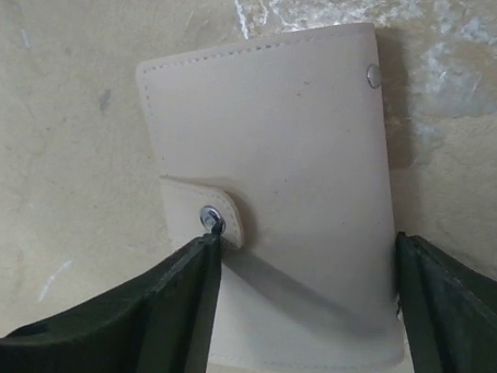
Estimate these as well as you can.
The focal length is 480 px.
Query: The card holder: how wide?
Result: 7.5cm
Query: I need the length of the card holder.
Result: 10.6cm
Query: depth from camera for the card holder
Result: 14.2cm
